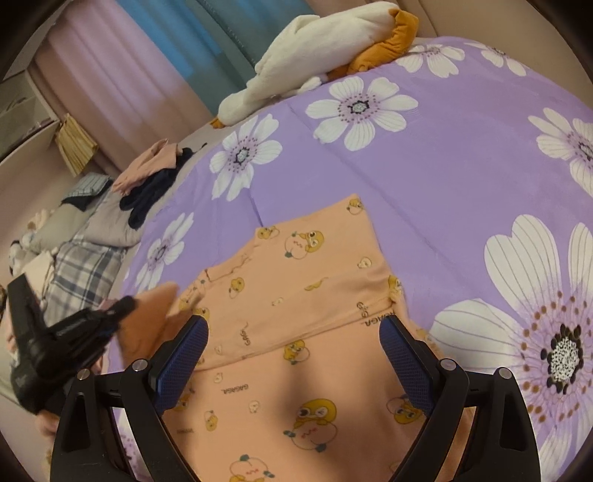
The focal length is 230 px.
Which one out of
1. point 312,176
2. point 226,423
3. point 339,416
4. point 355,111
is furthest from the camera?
point 355,111

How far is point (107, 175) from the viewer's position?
1.155m

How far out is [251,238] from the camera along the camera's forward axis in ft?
1.054

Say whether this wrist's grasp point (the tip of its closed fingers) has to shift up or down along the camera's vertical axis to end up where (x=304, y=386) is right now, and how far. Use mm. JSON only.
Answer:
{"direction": "down", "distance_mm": 69}

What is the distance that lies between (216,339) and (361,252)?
0.186m

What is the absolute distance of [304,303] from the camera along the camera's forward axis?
0.205 m

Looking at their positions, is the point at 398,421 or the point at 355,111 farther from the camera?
the point at 355,111

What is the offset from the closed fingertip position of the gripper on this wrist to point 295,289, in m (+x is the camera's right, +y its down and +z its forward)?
(-0.002, -0.001, 0.100)

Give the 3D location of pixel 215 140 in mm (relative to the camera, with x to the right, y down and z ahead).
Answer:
(-298, -422, 734)

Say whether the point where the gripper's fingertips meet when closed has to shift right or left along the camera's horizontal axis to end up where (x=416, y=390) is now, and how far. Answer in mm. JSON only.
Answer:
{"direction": "right", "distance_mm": 45}

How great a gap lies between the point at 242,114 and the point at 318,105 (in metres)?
0.408

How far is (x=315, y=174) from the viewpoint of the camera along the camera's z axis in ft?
1.130

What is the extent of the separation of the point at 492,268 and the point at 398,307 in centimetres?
9.2

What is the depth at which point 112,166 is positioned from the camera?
114.8 centimetres

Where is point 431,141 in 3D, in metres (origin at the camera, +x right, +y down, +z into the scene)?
(0.195, -0.163, 0.258)

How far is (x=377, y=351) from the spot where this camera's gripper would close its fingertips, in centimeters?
7.2

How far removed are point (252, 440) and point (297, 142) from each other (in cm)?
47.6

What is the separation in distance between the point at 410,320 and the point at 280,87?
702mm

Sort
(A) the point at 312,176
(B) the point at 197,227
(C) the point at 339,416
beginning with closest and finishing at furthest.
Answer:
(C) the point at 339,416, (A) the point at 312,176, (B) the point at 197,227

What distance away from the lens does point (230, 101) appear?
699 mm

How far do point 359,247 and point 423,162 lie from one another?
0.155 m

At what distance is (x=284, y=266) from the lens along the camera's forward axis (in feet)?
0.833

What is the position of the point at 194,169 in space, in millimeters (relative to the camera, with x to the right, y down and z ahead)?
(-294, -248, 588)

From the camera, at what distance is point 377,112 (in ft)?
1.164

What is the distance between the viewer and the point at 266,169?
43.1cm

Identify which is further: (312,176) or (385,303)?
(312,176)

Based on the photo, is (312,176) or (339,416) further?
(312,176)
